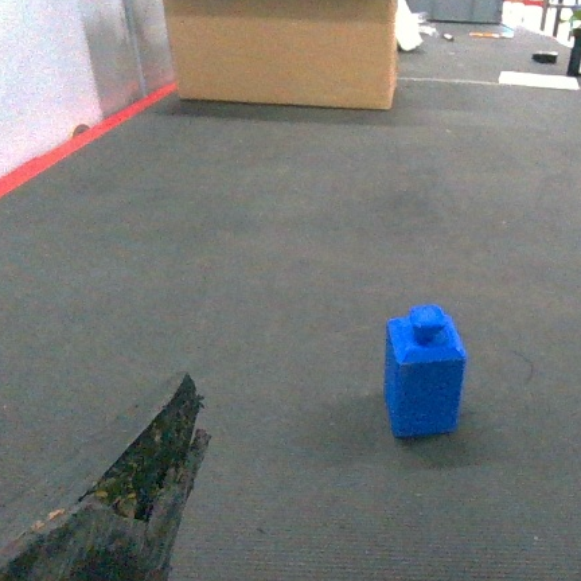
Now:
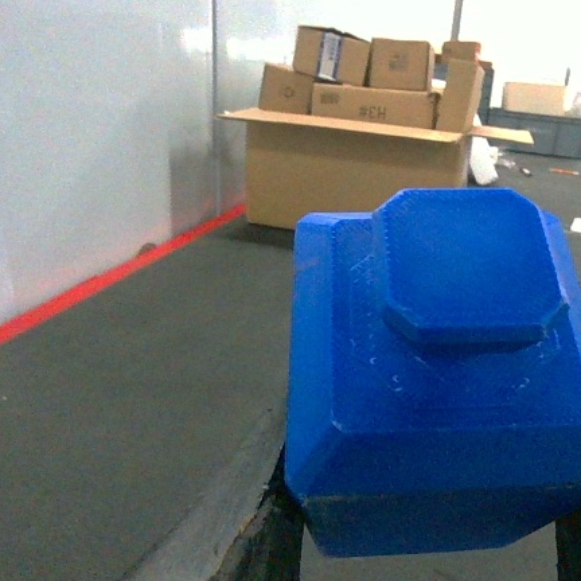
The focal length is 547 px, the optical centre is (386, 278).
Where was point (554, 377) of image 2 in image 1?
on the gripper
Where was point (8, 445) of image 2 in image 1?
[16, 291]
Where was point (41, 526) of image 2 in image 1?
[78, 340]
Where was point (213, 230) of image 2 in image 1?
[145, 108]
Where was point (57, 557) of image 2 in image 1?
[104, 358]
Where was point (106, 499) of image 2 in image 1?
[131, 317]
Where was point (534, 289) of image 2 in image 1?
moved
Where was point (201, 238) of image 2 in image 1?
[135, 116]
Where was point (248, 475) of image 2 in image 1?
on the gripper
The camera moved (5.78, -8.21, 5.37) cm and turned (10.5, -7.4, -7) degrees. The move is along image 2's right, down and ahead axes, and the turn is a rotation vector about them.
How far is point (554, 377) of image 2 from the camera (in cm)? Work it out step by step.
In image 1: it moves with the camera, so can't triangulate
Depth: about 6.7 cm
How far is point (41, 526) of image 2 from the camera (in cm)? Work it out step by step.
In image 1: (78, 340)
Lens distortion: small
Without the rotation = (78, 340) rotated by (-10.5, 7.4, 7) degrees = (146, 404)
Parallax in y = 404 - 526 = -122 px
Pixels from centre = 404 - 278 = 126 px
Depth = (focal length * move down - pixels from centre * move ahead) / parallax = (547 * (-8.21) - 126 * 5.37) / (-122) = (-4490.87 - 676.62) / (-122) = -5167.49 / (-122) = 42.4 cm
